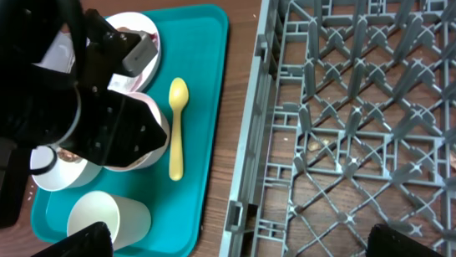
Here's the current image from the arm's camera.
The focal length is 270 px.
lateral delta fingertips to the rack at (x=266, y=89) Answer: Right 3.3 cm.
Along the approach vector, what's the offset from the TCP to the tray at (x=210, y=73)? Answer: 36.4 cm.
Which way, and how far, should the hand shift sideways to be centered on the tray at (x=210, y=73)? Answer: Left 4.7 cm.
